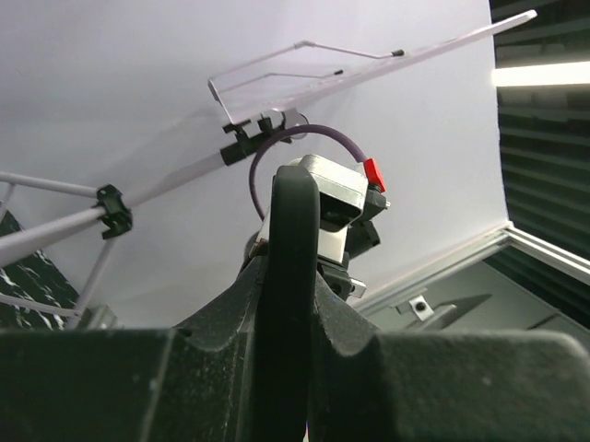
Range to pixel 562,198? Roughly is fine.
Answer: I'd estimate 2391 mm.
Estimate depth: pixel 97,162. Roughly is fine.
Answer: Pixel 97,162 sits about 666 mm away.
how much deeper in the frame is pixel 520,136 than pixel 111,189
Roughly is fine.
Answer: Looks like 2059 mm.
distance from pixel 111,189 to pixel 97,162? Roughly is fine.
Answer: 259 mm or so.
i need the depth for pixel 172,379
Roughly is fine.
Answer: Roughly 35 mm.
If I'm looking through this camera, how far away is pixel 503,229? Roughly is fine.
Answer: I'd say 882 mm.
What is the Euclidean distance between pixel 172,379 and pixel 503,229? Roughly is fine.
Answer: I'd say 1006 mm.
